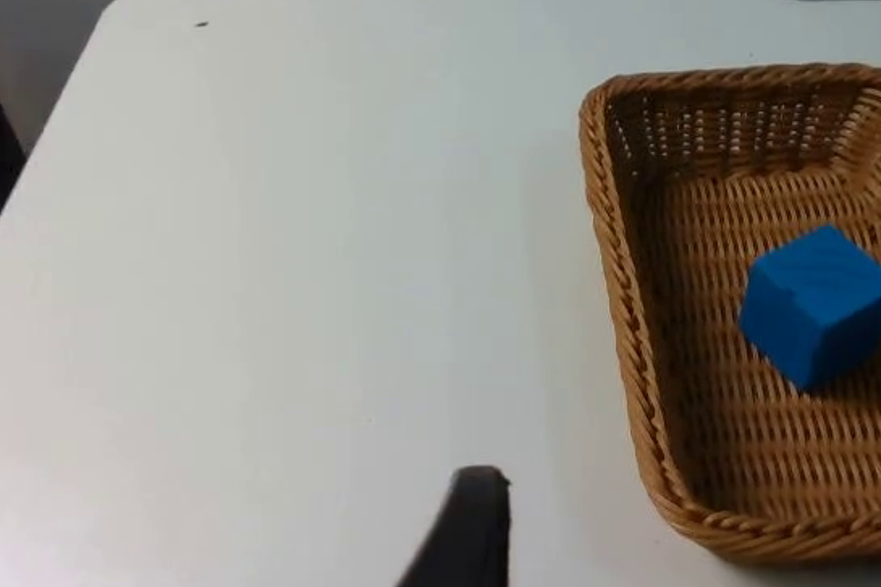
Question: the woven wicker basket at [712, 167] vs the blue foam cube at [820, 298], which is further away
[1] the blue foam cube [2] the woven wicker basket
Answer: 2

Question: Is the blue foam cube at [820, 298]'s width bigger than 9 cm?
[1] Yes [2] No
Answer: 2

